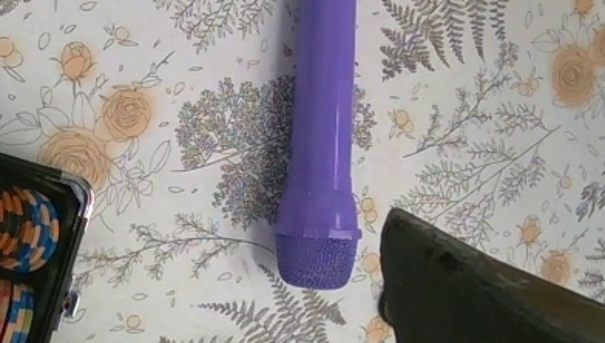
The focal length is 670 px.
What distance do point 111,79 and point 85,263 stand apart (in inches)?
3.96

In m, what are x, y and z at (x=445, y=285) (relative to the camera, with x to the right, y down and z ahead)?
(0.023, 0.018, 0.116)

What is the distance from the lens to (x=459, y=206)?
0.470 meters

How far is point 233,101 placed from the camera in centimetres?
38.6

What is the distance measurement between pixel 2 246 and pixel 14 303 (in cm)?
2.7

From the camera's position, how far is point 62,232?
30.3cm

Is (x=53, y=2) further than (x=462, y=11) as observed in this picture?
No

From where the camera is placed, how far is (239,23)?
1.263ft

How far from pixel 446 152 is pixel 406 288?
0.339m

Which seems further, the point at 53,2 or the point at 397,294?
the point at 53,2

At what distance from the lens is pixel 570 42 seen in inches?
20.25

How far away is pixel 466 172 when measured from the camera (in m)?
0.472

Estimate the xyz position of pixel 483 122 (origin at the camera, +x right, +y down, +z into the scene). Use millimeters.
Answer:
(120, -34, 478)

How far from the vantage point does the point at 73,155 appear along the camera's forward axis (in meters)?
0.341

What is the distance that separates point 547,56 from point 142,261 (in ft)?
1.064

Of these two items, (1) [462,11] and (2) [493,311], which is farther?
(1) [462,11]

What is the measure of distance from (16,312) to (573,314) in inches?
10.20

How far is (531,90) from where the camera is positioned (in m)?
0.498

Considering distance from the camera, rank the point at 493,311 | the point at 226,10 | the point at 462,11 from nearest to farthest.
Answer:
the point at 493,311, the point at 226,10, the point at 462,11

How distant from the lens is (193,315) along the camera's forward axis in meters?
0.379

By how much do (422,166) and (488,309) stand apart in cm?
35.8

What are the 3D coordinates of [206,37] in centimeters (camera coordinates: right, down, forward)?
(-5.6, -7.7, 37.5)

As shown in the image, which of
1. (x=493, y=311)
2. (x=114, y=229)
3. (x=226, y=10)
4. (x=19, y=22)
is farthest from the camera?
(x=226, y=10)
